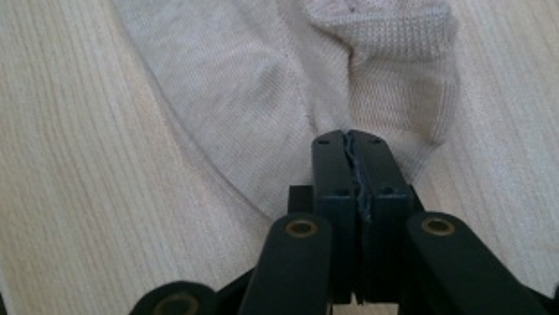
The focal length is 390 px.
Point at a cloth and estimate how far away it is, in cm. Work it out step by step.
Position in the image: (295, 51)
Edges: (150, 69), (453, 69)
Apparent size = 453 − 150 = 303 px
Physical size ≈ 8.6 cm
Distance = focal length × physical size / apparent size = 390 × 8.6 / 303 = 11.1 cm
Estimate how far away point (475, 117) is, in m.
0.115
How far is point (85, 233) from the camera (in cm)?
11.3
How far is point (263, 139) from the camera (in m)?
0.102
